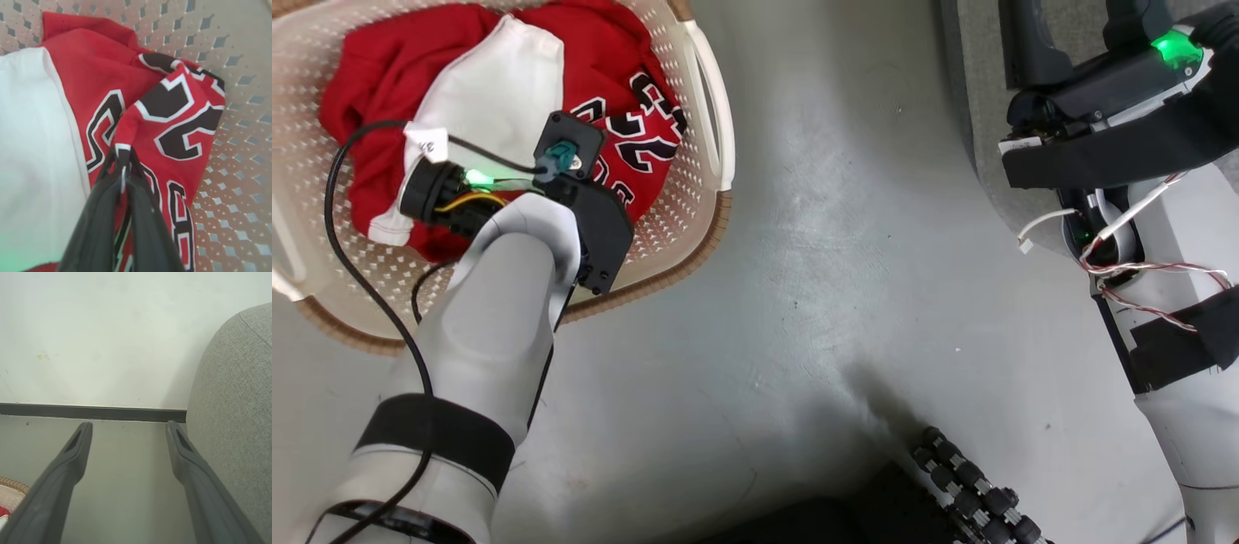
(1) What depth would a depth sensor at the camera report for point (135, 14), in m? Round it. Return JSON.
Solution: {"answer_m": 0.13}
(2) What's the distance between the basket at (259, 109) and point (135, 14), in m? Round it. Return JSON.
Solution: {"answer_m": 0.10}
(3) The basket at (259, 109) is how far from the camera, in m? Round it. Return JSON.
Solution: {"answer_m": 0.11}
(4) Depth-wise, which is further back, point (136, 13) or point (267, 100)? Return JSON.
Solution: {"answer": "point (136, 13)"}
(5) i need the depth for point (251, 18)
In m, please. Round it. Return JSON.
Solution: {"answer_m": 0.09}
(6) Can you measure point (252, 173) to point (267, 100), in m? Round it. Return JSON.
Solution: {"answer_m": 0.05}
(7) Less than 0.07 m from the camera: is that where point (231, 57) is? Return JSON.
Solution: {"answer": false}
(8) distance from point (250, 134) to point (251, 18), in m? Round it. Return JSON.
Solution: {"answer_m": 0.06}
